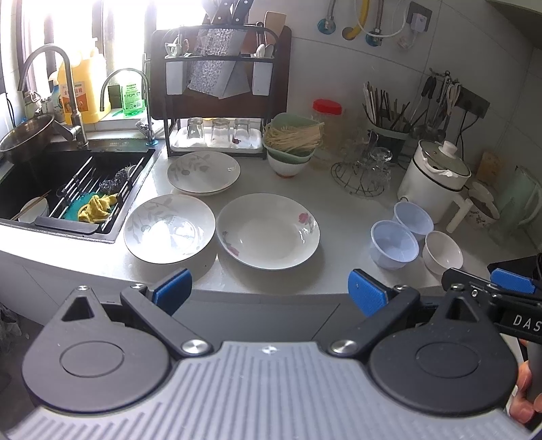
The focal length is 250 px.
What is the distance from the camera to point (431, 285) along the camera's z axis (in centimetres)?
47.8

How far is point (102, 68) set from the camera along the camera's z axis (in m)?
0.680

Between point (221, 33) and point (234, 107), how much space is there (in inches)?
8.76

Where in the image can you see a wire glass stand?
[364, 173]

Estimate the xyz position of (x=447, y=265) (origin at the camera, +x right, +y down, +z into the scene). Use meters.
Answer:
(0.431, 0.124, 0.511)

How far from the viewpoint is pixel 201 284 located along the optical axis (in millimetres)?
420

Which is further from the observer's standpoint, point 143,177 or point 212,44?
point 143,177

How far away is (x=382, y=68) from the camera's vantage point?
2.279 ft

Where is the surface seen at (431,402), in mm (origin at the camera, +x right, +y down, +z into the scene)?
(34, 40, 34)

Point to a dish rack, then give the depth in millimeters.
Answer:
[217,102], 651 millimeters

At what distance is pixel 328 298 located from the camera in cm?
45.2

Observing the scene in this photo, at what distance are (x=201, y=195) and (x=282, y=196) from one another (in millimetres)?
190

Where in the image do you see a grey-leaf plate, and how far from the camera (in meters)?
[169,227], 0.499 meters

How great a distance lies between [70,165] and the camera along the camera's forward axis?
0.688 m

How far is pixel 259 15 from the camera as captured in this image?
585 mm

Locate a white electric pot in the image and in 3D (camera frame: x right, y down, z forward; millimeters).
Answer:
(434, 179), at (409, -87, 549)

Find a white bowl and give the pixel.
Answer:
(443, 252)

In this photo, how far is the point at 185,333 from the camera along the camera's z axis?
0.213 feet

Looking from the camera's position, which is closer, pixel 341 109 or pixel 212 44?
pixel 212 44

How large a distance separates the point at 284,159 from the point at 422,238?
15.59 inches

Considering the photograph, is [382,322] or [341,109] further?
[341,109]

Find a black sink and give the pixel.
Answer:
(68, 183)

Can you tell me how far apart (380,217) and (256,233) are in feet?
1.081
